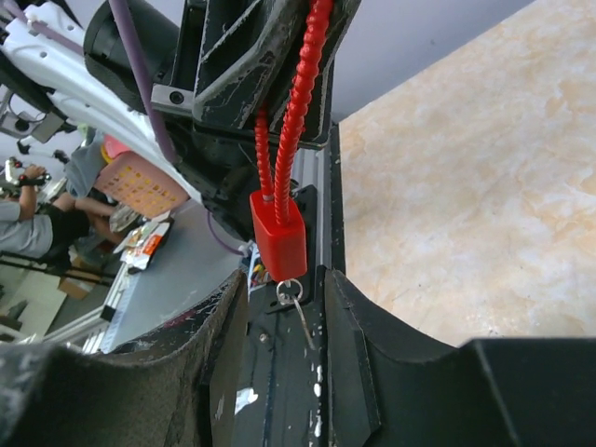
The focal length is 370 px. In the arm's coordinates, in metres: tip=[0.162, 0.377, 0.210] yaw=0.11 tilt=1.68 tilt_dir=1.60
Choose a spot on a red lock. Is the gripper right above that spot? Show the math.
Red lock: at (282, 244)
Going straight down, the gripper lands at: (455, 421)
Offset right in the picture ≈ 0.001 m
Offset up in the picture ≈ 0.012 m
Picture right, in the arm's axes = (cos(yaw), sin(yaw)) = (cos(0.11), sin(0.11)) = (0.994, 0.110)
Picture up, in the arm's axes = (-sin(yaw), cos(yaw)) = (-0.110, 0.994)
Move = offset right · picture right + offset up · picture up = 0.001 · (0.994, 0.110) + 0.012 · (-0.110, 0.994) = (0.000, 0.012) m
Goal = tip + move = (0.162, 0.377) + (0.000, 0.012) = (0.162, 0.389) m
Length of the move = √(0.000² + 0.012²) = 0.012 m
Lined up (within 0.02 m)? 0.012 < 0.02, so yes
